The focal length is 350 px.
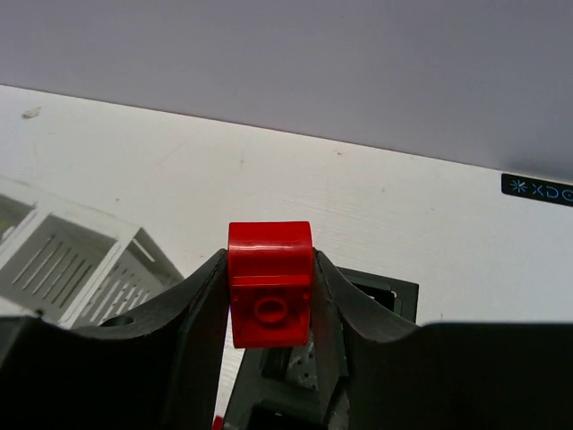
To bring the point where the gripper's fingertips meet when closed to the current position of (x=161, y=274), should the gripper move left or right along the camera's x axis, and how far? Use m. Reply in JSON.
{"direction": "left", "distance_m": 0.124}

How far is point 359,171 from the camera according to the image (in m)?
0.46

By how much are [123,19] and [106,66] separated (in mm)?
102

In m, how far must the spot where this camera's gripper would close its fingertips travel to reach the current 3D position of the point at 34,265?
0.27

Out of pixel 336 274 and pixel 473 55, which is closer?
pixel 336 274

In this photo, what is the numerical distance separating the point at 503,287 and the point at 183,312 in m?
0.39

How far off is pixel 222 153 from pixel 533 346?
487mm

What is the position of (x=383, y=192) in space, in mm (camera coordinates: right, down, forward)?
(122, -35, 442)

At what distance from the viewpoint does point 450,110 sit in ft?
1.30

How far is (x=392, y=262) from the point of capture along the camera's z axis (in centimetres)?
39.3

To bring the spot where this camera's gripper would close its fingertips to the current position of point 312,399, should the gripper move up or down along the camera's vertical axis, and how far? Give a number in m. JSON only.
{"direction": "down", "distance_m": 0.093}

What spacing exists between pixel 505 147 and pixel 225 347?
1.296 ft

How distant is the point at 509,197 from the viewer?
0.43 metres

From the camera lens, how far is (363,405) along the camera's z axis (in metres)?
0.06

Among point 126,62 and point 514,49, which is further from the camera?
point 126,62

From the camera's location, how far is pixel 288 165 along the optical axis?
0.47 metres

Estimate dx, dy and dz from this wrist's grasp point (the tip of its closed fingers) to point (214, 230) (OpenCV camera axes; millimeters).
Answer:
(-82, -4, 281)

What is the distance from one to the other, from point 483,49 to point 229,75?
0.29 meters

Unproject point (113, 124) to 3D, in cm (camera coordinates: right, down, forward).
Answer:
(-27.0, -15.0, 54.2)

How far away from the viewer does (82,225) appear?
292 millimetres

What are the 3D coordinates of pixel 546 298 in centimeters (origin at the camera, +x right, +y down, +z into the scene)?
(27.1, 8.2, 36.1)

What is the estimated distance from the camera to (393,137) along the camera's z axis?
45.4 cm

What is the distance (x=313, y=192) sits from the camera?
0.45 meters

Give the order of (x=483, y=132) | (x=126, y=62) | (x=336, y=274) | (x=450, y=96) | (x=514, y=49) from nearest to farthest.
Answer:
(x=336, y=274)
(x=514, y=49)
(x=450, y=96)
(x=483, y=132)
(x=126, y=62)

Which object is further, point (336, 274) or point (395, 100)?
point (395, 100)

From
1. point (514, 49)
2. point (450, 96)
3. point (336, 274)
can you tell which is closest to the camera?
point (336, 274)

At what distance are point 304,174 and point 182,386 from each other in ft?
1.33
